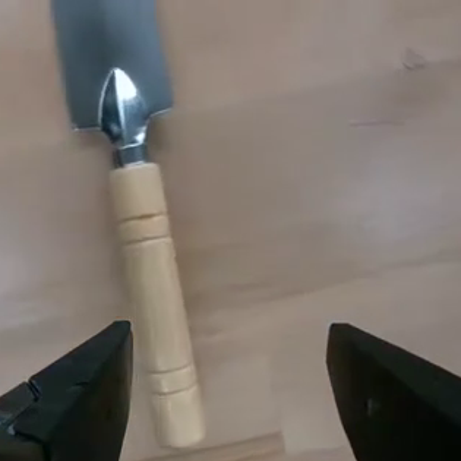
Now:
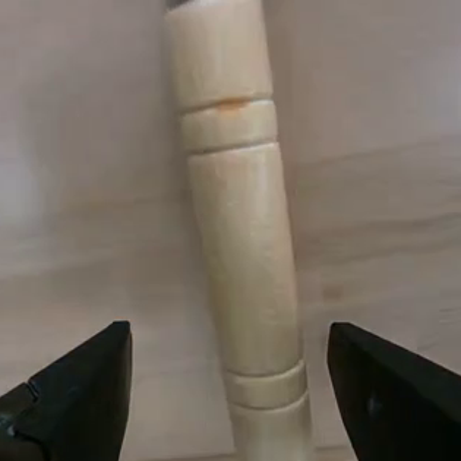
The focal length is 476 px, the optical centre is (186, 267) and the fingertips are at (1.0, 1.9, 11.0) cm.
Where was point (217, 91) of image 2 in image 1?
[138, 210]
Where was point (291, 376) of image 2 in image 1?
[189, 377]
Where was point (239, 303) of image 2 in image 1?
[151, 330]
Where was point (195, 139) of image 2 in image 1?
[127, 236]
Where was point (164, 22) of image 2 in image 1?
[107, 177]
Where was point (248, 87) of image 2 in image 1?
[154, 208]
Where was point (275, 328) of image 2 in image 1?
[177, 342]
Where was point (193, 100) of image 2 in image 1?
[125, 215]
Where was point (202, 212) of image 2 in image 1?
[128, 278]
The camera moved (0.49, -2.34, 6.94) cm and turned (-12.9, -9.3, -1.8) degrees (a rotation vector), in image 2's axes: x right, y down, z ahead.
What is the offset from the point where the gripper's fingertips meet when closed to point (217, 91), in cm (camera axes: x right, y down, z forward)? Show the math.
In image 1: (138, 210)
Lens distortion: small
With the camera's turn undone = (138, 210) rotated by (12.9, 9.3, 1.8) degrees = (219, 96)
Shift in y = 96 - 91 = 5 px, too small to triangulate
Depth by eye ≈ 9.1 cm
Right of the camera = (x - centre x) · depth / focal length = (217 - 186) · 9.1 / 476 = 0.6 cm
Down from the camera = (y - centre y) · depth / focal length = (91 - 267) · 9.1 / 476 = -3.4 cm
Offset = (right, down, depth) - fingertips = (0.6, -3.4, 9.1) - (1.0, 1.9, 11.0) = (-0.4, -5.3, -1.9) cm
If I closed now, would that point be between the fingertips? no
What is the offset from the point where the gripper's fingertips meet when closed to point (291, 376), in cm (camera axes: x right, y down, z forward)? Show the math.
In image 1: (189, 377)
Lens distortion: small
With the camera's turn undone = (189, 377) rotated by (12.9, 9.3, 1.8) degrees = (264, 270)
Shift in y = 270 - 376 = -106 px
Pixels from centre = 270 - 267 = 3 px
Depth = (focal length · move down - pixels from centre · move ahead) / shift = (476 · (-2.34) - 3 · 6.94) / (-106) = (-1113.84 - 20.82) / (-106) = -1134.66 / (-106) = 10.7 cm
Right of the camera = (x - centre x) · depth / focal length = (291 - 186) · 10.7 / 476 = 2.4 cm
Down from the camera = (y - centre y) · depth / focal length = (376 - 267) · 10.7 / 476 = 2.5 cm
Offset = (right, down, depth) - fingertips = (2.4, 2.5, 10.7) - (1.0, 1.9, 11.0) = (1.4, 0.6, -0.3) cm
If I closed now, would that point be between the fingertips? yes
